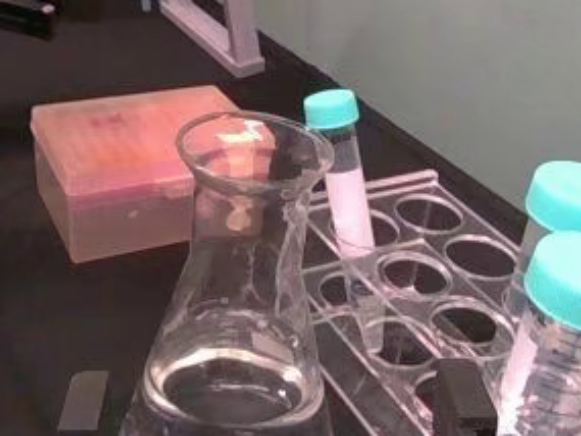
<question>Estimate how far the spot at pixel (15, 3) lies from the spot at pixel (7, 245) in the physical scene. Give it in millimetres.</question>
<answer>133mm</answer>
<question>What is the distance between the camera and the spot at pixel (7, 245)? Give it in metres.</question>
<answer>0.424m</answer>
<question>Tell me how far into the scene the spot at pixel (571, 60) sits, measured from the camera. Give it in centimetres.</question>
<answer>76.0cm</answer>
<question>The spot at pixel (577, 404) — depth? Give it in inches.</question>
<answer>10.4in</answer>
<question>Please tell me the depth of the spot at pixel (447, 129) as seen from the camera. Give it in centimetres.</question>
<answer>93.4cm</answer>
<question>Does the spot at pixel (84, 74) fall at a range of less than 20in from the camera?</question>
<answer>no</answer>
